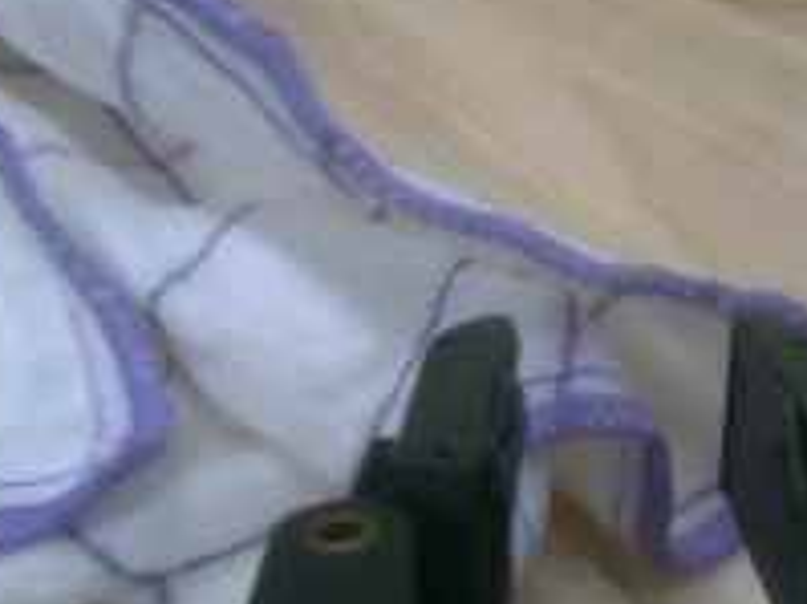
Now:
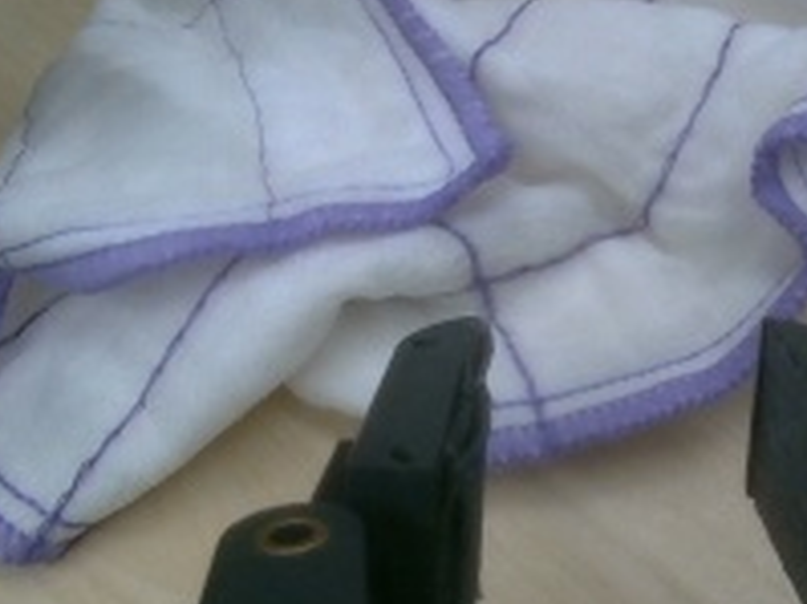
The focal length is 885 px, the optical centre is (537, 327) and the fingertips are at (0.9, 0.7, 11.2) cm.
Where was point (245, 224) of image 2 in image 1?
out of view
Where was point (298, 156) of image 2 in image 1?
out of view
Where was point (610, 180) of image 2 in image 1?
[304, 453]
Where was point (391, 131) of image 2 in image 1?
[44, 392]
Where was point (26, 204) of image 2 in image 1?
out of view
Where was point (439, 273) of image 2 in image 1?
[67, 597]
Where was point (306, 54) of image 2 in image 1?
out of view
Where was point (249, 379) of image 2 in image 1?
out of view
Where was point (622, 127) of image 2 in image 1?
[317, 395]
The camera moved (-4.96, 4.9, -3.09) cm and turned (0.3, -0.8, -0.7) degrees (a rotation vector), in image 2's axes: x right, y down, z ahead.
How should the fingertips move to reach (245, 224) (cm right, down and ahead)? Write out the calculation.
Same point in image 1: out of view, so can't triangulate
Estimated depth ≈ 14.8 cm
Right of the camera = (x - centre x) * depth / focal length = (245 - 537) * 14.8 / 885 = -4.9 cm
Down from the camera = (y - centre y) * depth / focal length = (224 - 327) * 14.8 / 885 = -1.7 cm
Offset = (right, down, depth) - fingertips = (-4.9, -1.7, 14.8) - (0.9, 0.7, 11.2) = (-5.8, -2.4, 3.6) cm
Between the fingers? no
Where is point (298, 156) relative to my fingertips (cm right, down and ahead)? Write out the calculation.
Same point in image 1: out of view, so can't triangulate
Estimated depth ≈ 16.0 cm
Right of the camera = (x - centre x) * depth / focal length = (298 - 537) * 16.0 / 885 = -4.3 cm
Down from the camera = (y - centre y) * depth / focal length = (156 - 327) * 16.0 / 885 = -3.1 cm
Offset = (right, down, depth) - fingertips = (-4.3, -3.1, 16.0) - (0.9, 0.7, 11.2) = (-5.2, -3.8, 4.8) cm
Between the fingers? no
